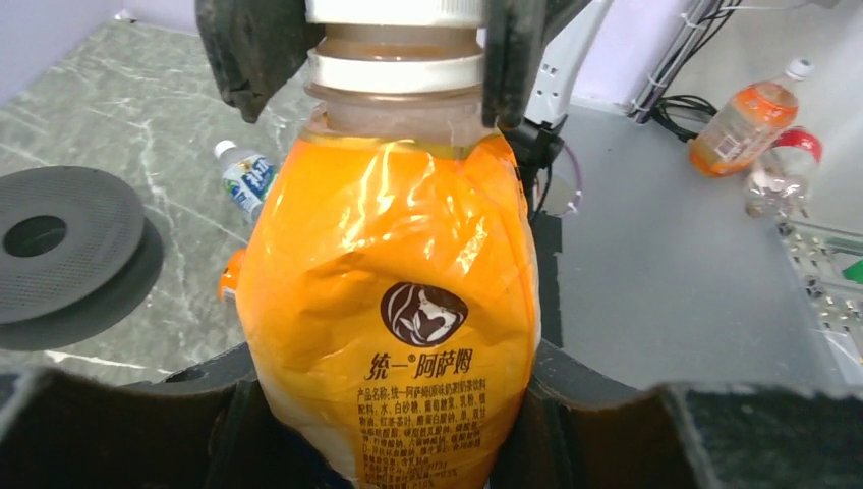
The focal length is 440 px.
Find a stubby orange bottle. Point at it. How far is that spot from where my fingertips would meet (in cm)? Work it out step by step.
Where the fingertips would meet: at (412, 299), depth ~ 14.9 cm
Stubby orange bottle: at (741, 131), depth ~ 70.3 cm
Ahead = object depth - fingertip depth = 70.3 - 14.9 = 55.4 cm
Right of the fingertips ~ 51.0 cm
Down from the fingertips ~ -20.4 cm
Straight-line distance = sqrt(ahead**2 + right**2 + down**2) = sqrt(55.4**2 + 51.0**2 + (-20.4)**2) = 78.0 cm
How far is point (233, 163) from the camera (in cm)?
54.8
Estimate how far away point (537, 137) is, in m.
0.554
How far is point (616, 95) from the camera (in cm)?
86.4
